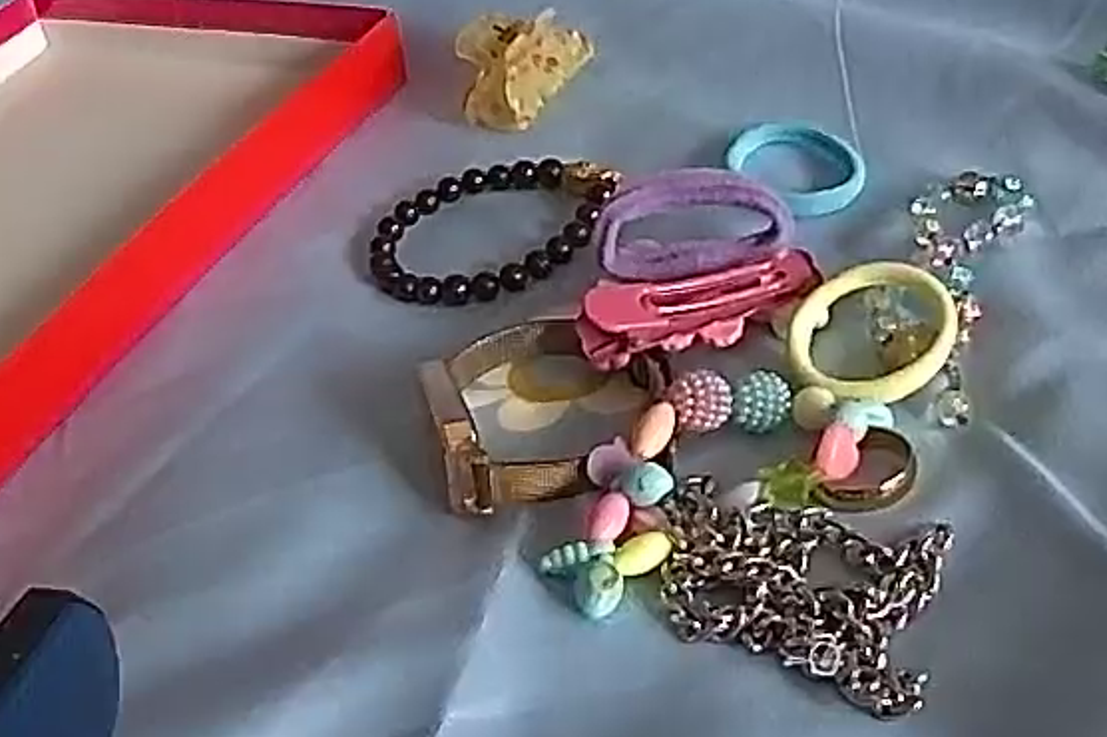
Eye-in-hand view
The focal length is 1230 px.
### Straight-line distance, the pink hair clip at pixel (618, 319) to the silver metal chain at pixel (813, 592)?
85 mm.

